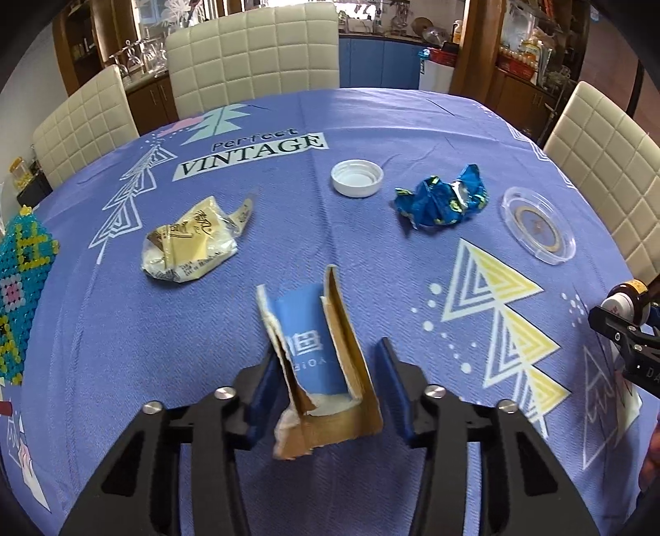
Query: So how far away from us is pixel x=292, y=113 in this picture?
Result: 28.8 cm.
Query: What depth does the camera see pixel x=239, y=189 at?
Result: 19.9 cm.
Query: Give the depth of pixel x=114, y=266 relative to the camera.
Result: 16.1 cm.
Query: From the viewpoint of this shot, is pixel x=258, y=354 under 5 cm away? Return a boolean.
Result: False
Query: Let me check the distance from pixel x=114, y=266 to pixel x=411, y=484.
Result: 26.3 cm.
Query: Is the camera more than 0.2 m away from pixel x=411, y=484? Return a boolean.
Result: False
